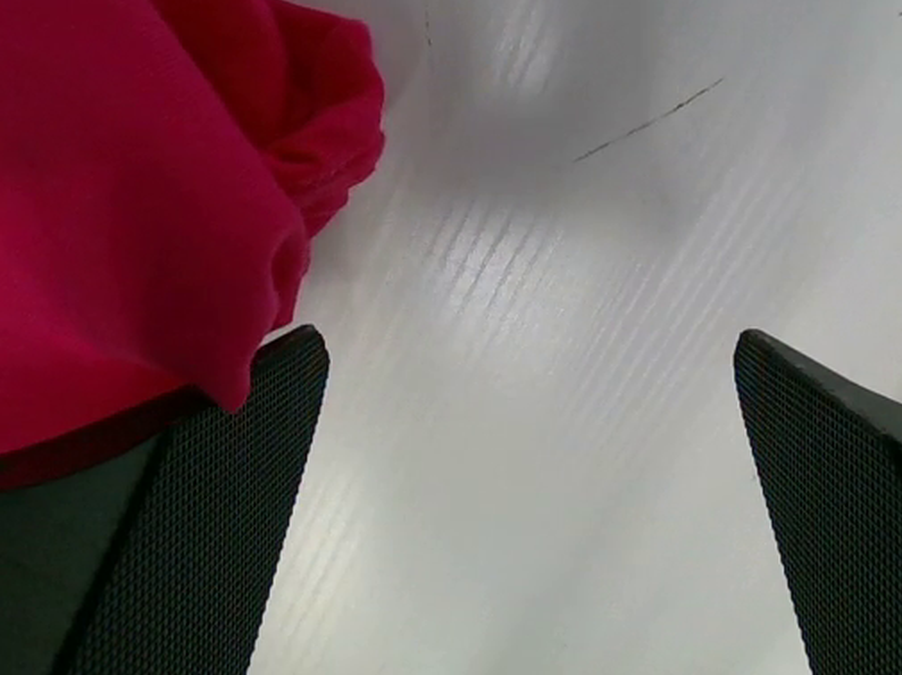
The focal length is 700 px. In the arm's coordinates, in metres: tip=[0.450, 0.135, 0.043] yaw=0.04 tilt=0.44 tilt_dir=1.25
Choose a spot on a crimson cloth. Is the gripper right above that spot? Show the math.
Crimson cloth: pixel (172, 124)
Spot straight below the gripper: (511, 280)
Gap right in the picture ≈ -0.052 m
Gap up in the picture ≈ 0.056 m
Picture right, in the arm's axes = (cos(yaw), sin(yaw)) = (cos(0.04), sin(0.04)) = (0.999, 0.040)
Picture up, in the arm's axes = (-sin(yaw), cos(yaw)) = (-0.040, 0.999)
Move = gap right * picture right + gap up * picture up = -0.052 * (0.999, 0.040) + 0.056 * (-0.040, 0.999) = (-0.054, 0.054) m
Target = tip + move = (0.450, 0.135) + (-0.054, 0.054) = (0.396, 0.189) m
Length of the move = sqrt((-0.054)^2 + 0.054^2) = 0.076 m
Lined up (within 0.02 m)? 0.076 >= 0.02, so no
